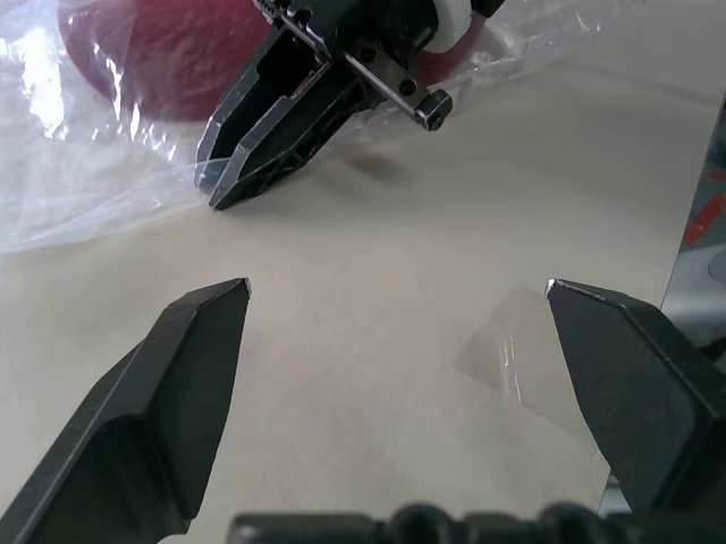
Estimate the distance between the camera and pixel (x=413, y=312). A rough figure will do. Say it as you would aloud.
=> Sixteen centimetres.
What's the camera's distance to pixel (x=338, y=477)? A rough figure will do. Say it as you would aloud.
=> Twelve centimetres.
What is the distance between the camera and pixel (x=504, y=373)? A rough figure will do. Say it as you would aloud.
=> Fourteen centimetres.
Less than 30 centimetres from the camera: is that where pixel (x=425, y=164) is?
=> Yes.
